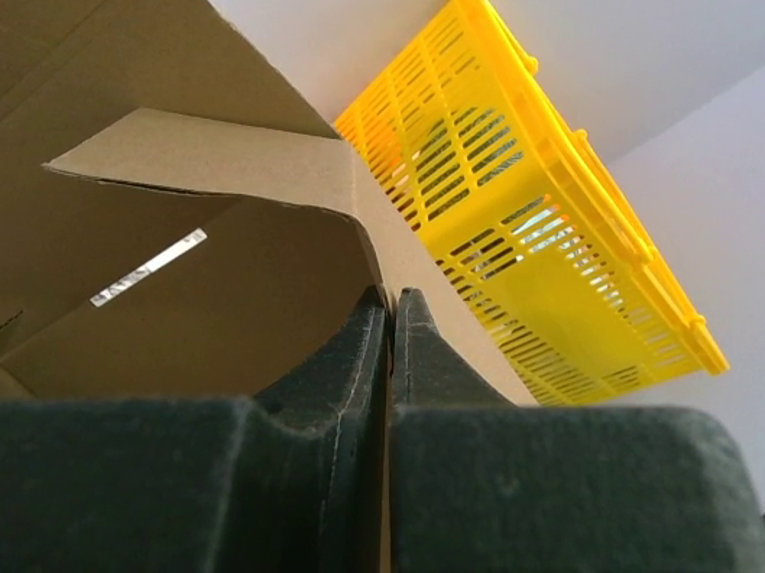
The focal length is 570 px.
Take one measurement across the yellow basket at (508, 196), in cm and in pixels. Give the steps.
Real size ~ 46.8 cm
Opposite edges: (404, 51), (649, 384)
Size in the image = sqrt((649 - 404)**2 + (384 - 51)**2) = 413 px
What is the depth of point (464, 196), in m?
0.438
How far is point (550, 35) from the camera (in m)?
0.685
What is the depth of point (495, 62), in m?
0.462
